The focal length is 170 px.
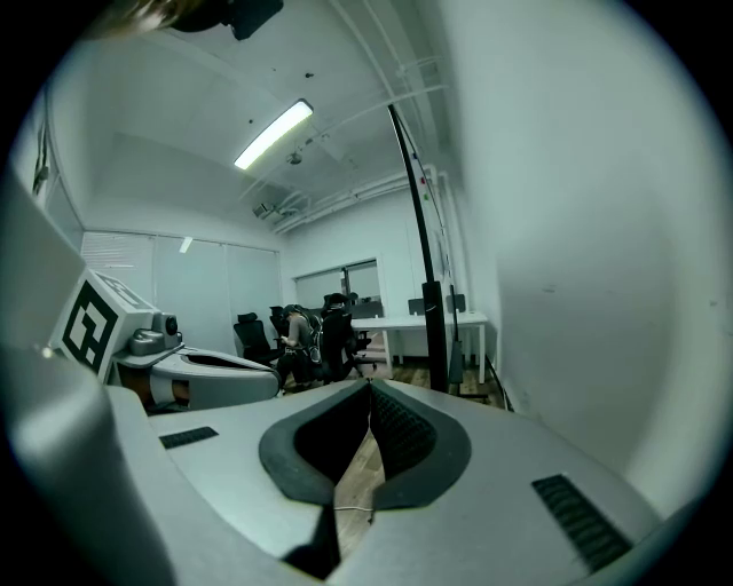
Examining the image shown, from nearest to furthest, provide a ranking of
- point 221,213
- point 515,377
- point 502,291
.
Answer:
point 515,377 < point 502,291 < point 221,213

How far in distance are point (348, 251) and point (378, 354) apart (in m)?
1.957

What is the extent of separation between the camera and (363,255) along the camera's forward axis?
118.39 inches

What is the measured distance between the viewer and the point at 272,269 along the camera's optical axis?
339.9 cm

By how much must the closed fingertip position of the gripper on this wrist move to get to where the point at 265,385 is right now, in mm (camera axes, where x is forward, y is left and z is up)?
(19, 82, -26)

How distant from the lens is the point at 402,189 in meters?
2.702

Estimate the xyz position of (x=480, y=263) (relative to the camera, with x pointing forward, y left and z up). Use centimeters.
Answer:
(211.3, -152.6, 40.2)

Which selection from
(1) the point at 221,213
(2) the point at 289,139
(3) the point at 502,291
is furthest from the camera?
(1) the point at 221,213

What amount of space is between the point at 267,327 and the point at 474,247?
3.910m

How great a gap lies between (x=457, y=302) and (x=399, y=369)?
126.6cm

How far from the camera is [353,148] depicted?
2410mm

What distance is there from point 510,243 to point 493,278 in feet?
2.328

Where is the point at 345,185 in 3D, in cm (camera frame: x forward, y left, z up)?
(325.6, 48.7, 223.6)

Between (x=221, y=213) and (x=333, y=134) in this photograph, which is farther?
(x=221, y=213)

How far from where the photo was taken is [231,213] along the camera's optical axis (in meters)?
2.691

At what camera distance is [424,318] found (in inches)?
88.08

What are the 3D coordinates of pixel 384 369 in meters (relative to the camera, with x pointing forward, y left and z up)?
(2.492, -0.235, -1.151)

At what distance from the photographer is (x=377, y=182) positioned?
2483mm

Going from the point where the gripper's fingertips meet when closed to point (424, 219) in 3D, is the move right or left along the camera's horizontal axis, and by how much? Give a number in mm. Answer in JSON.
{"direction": "right", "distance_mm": 136}

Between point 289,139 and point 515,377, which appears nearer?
point 515,377

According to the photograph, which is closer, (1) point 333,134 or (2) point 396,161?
(1) point 333,134

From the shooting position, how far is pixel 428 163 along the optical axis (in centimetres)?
247.8

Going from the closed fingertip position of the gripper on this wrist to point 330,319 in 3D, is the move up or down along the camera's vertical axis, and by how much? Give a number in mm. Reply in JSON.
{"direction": "down", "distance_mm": 194}

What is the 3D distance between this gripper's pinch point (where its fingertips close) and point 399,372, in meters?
2.490

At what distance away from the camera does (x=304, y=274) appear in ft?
11.763

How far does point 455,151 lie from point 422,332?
109.41 inches

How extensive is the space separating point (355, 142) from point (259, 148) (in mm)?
1592
